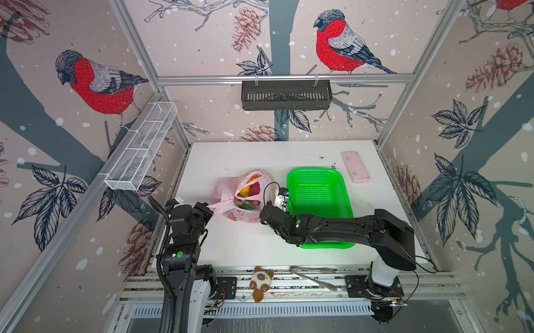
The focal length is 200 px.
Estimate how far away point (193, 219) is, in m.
0.583
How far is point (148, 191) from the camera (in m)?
0.923
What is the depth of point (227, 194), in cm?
80.1
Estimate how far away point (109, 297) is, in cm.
68.5
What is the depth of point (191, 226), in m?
0.578
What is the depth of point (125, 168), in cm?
72.4
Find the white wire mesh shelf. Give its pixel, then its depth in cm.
(136, 153), 77.9 cm
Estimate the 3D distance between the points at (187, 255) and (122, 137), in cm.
53.8
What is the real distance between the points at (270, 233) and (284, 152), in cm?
52.9
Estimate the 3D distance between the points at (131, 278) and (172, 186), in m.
0.453
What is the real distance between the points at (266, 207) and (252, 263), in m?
0.309
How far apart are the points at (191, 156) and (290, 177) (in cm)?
62.4
